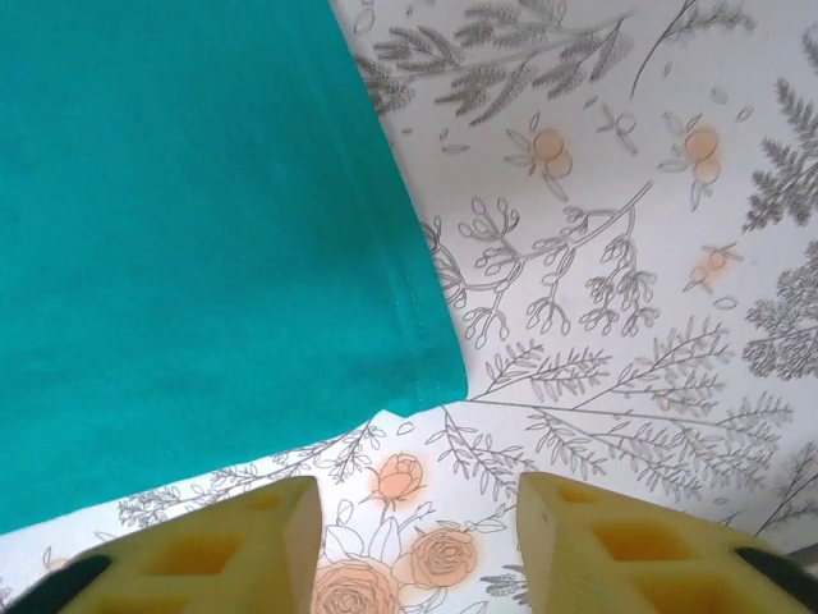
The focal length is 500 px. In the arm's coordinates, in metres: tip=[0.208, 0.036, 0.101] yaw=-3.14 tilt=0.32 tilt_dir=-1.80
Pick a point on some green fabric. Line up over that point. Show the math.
Green fabric: pixel (220, 291)
Going straight down, the gripper lands at: (397, 373)
Error right in the picture ≈ -0.060 m
Error up in the picture ≈ 0.032 m
Picture right, in the arm's axes = (cos(yaw), sin(yaw)) = (cos(-3.14), sin(-3.14)) = (-1.000, -0.002)
Picture up, in the arm's axes = (-sin(yaw), cos(yaw)) = (0.002, -1.000)
Move = error right · picture right + error up · picture up = -0.060 · (-1.000, -0.002) + 0.032 · (0.002, -1.000) = (0.060, -0.032) m
Goal = tip + move = (0.208, 0.036) + (0.060, -0.032) = (0.268, 0.004) m
Distance to move = √(0.060² + (-0.032)²) = 0.068 m
Lined up already (within 0.02 m)? 0.068 ≥ 0.02, so no
